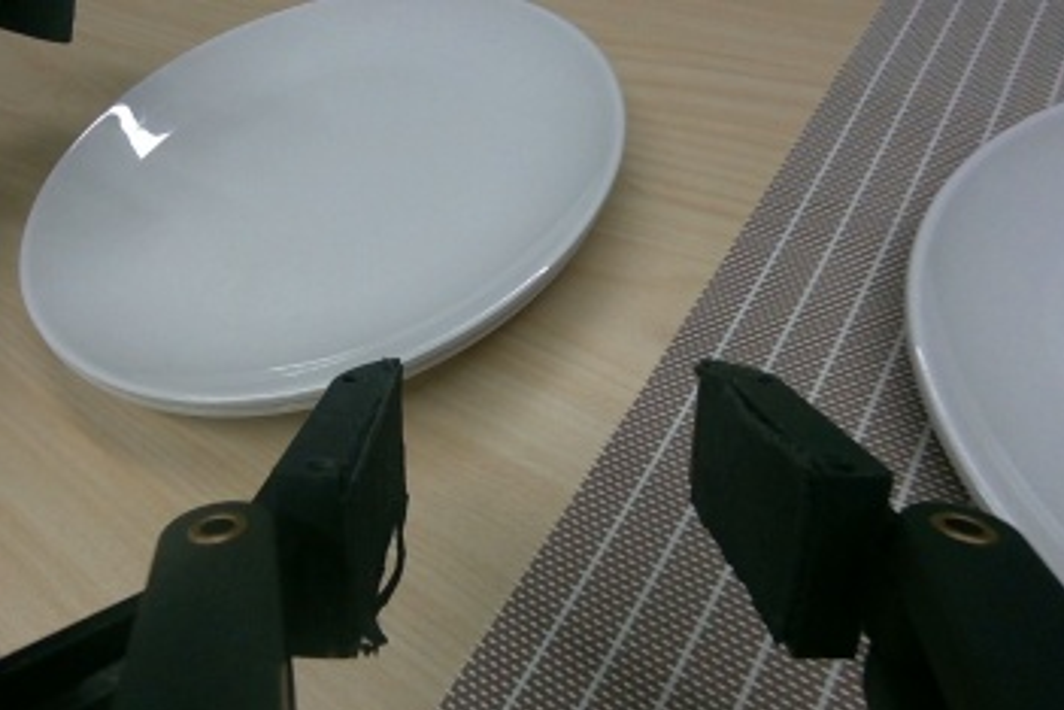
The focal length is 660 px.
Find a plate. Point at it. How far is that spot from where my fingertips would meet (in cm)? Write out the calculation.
Where the fingertips would meet: pixel (545, 402), depth ~ 11.2 cm
Plate: pixel (325, 198), depth ~ 23.5 cm
Ahead = object depth - fingertip depth = 23.5 - 11.2 = 12.3 cm
Right of the fingertips ~ -6.8 cm
Down from the fingertips ~ -6.5 cm
Straight-line distance = sqrt(ahead**2 + right**2 + down**2) = sqrt(12.3**2 + (-6.8)**2 + (-6.5)**2) = 15.5 cm
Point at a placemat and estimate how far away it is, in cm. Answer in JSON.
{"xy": [625, 644], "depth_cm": 13.9}
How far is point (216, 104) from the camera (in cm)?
27.0
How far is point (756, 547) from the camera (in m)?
0.08
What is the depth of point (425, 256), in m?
0.21
